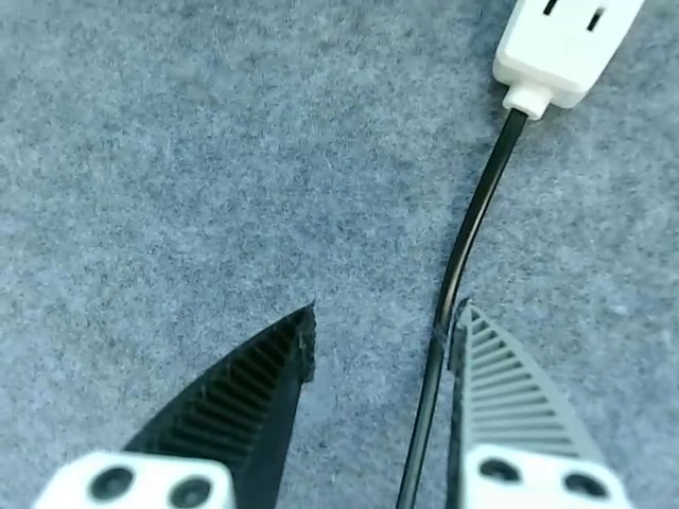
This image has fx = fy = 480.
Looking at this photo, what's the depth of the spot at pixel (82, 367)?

0.207 m

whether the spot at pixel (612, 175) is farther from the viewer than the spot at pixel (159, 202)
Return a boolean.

false

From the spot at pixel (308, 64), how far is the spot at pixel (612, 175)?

0.118 m

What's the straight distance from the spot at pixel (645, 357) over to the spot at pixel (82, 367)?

0.216 m

